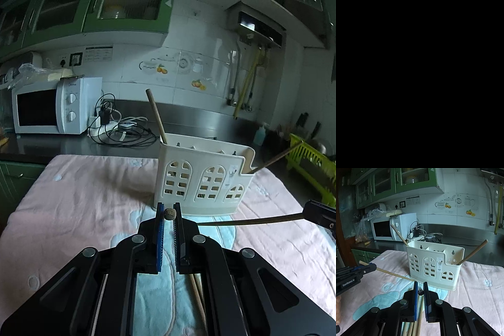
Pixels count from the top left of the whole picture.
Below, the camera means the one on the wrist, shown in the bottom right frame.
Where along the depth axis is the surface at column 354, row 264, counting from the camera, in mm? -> 1092
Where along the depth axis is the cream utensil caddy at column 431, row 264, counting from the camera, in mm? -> 289
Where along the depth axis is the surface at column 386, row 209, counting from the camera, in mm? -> 1055
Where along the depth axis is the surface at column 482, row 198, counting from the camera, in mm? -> 644
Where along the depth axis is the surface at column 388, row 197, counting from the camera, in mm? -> 814
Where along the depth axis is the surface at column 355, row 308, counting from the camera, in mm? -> 220
